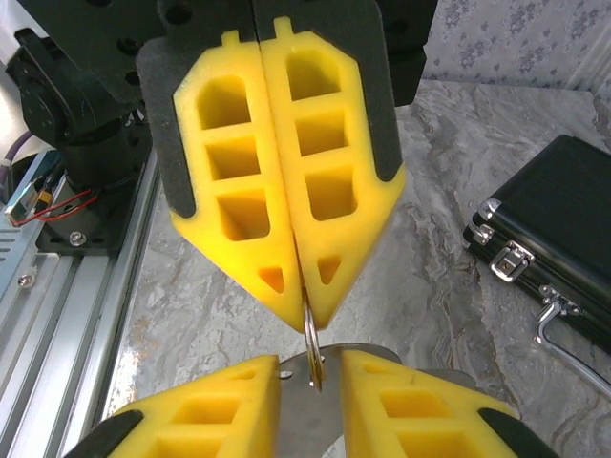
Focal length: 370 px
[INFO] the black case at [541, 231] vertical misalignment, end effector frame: 0.07 metres down
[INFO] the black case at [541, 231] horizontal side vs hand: right
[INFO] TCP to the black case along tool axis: 0.22 metres
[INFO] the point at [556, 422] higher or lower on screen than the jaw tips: lower
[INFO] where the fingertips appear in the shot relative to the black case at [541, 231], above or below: below
